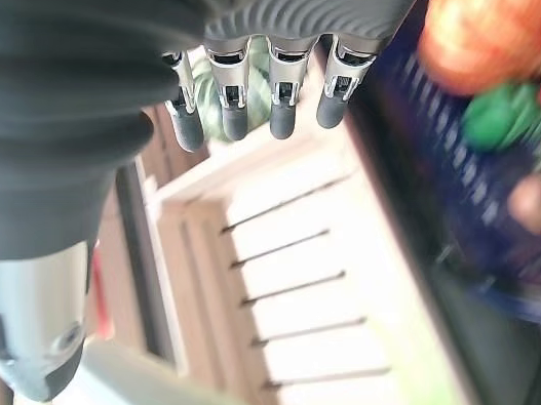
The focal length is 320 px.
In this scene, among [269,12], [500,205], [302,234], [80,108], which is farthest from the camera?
[302,234]

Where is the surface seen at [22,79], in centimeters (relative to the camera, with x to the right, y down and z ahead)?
(-3.3, -1.6, 4.3)

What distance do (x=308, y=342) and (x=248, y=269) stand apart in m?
0.175

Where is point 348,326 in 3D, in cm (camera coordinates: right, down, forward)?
(12.7, 20.4, 53.3)

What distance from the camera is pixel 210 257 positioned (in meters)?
0.626

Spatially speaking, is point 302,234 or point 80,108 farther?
point 302,234

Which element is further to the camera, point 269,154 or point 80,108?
point 269,154

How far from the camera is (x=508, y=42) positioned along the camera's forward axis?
15.16 inches

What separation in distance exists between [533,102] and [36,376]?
0.539m

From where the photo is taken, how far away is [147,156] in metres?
0.597

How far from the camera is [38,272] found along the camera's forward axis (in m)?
0.059

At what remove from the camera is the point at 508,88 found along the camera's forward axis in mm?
431

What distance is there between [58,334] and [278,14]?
86 mm

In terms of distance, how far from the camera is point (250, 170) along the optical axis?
1.882 ft

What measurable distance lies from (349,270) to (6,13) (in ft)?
1.770

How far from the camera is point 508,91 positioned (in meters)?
0.431

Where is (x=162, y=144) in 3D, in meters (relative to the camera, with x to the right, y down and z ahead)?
(-0.206, -0.111, 0.621)

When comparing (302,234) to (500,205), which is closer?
(500,205)

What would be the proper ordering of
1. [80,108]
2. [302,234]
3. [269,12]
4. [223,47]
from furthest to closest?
[302,234]
[223,47]
[269,12]
[80,108]

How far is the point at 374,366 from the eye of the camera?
50.1 cm

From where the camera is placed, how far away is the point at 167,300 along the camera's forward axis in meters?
0.535

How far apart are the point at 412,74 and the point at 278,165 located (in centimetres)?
24.6

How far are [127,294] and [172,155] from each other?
264mm
